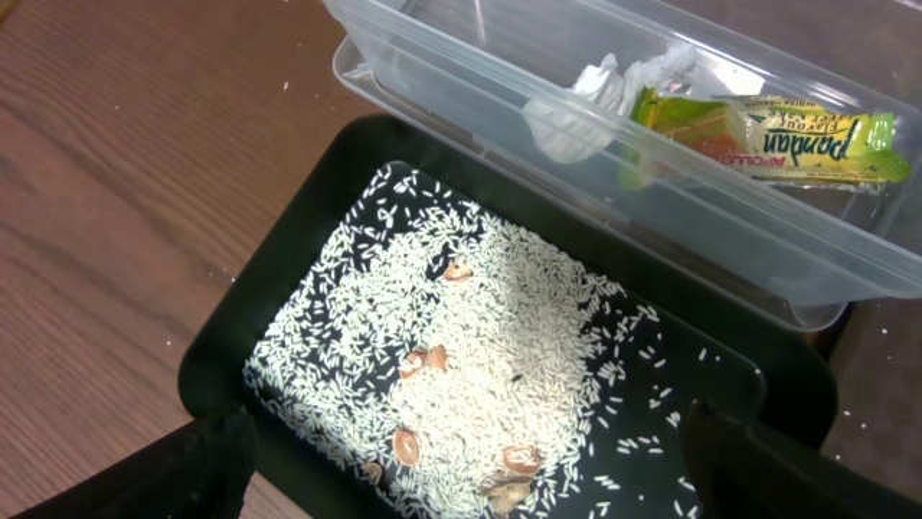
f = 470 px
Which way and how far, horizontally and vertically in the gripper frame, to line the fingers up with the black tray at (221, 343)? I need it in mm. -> Left 132 millimeters, down 80 millimeters.
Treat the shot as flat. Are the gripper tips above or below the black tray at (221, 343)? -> Below.
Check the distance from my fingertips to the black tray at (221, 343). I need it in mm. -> 207 millimeters.
